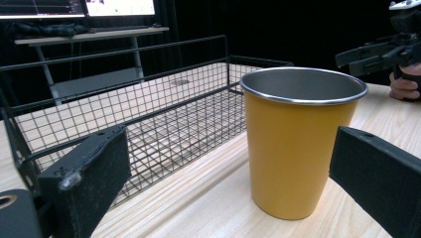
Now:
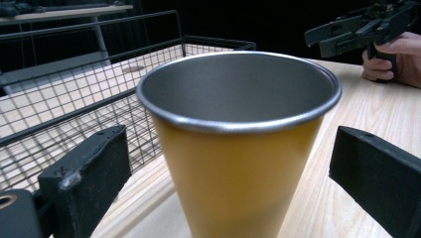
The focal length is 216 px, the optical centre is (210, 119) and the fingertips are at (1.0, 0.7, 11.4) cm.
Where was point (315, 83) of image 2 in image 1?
[350, 87]
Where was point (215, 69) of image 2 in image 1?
[274, 81]
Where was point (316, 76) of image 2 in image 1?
[351, 83]
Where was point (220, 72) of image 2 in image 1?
[278, 83]
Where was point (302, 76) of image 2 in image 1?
[340, 84]
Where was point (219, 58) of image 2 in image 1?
[279, 72]
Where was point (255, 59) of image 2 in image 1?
[306, 73]
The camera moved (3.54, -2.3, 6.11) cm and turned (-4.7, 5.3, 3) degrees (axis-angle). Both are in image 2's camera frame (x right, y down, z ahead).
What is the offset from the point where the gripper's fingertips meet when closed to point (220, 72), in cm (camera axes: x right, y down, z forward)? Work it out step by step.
Match in image 1: (278, 83)
Lens distortion: small
Without the rotation = (278, 83) rotated by (4.7, -5.3, -3) degrees = (255, 63)
Disparity in x = 255 − 220 = 35 px
Pixels from centre = 255 − 210 = 45 px
Depth = (focal length × move right − pixels from centre × move ahead) / disparity = (216 × 3.54 − 45 × 6.11) / 35 = (764.64 − 274.95) / 35 = 489.69 / 35 = 14.0 cm
Right of the camera = (x − centre x) × depth / focal length = (220 − 210) × 14.0 / 216 = 0.6 cm
Down from the camera = (y − centre y) × depth / focal length = (72 − 119) × 14.0 / 216 = -3.0 cm
Offset = (right, down, depth) − fingertips = (0.6, -3.0, 14.0) − (1.0, 0.7, 11.4) = (-0.4, -3.7, 2.6) cm
Between the fingers? no
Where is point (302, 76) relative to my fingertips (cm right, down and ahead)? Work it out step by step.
Match in image 1: (340, 84)
Lens distortion: small, but the point shifts too little to triangulate reliably
Estimated depth ≈ 10.8 cm
Right of the camera = (x − centre x) × depth / focal length = (302 − 210) × 10.8 / 216 = 4.6 cm
Down from the camera = (y − centre y) × depth / focal length = (76 − 119) × 10.8 / 216 = -2.2 cm
Offset = (right, down, depth) − fingertips = (4.6, -2.2, 10.8) − (1.0, 0.7, 11.4) = (3.6, -2.9, -0.6) cm
Between the fingers? no
